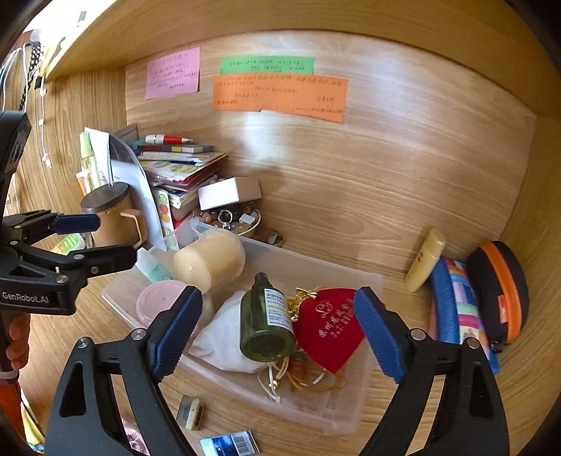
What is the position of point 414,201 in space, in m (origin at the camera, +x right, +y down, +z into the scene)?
(0.200, -0.046, 0.268)

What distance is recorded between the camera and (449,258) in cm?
28.0

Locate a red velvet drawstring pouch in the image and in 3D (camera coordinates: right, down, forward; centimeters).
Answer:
(327, 333), at (4.2, 8.3, 16.2)

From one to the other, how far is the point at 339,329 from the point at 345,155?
223 millimetres

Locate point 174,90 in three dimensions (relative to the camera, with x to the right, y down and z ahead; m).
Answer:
(-0.186, -0.259, 0.300)

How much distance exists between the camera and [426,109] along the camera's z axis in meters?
0.20

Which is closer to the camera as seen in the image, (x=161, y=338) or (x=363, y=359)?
(x=161, y=338)

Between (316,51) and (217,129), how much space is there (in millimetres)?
200

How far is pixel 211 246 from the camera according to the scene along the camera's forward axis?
0.728 feet

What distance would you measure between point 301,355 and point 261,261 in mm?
123

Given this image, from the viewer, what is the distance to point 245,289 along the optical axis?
0.28 metres

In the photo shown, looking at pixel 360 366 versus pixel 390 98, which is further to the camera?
pixel 390 98

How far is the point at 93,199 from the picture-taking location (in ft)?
0.78

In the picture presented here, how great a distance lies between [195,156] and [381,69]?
0.29 metres

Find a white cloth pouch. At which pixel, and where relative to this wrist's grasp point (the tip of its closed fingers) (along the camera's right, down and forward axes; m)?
(224, 337), offset (-0.050, 0.060, 0.051)

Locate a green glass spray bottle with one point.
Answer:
(268, 323)

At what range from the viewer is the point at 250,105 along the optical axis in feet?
0.93

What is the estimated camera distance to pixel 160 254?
0.24 meters

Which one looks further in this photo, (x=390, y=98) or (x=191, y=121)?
(x=191, y=121)

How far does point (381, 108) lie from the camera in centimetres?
22.4
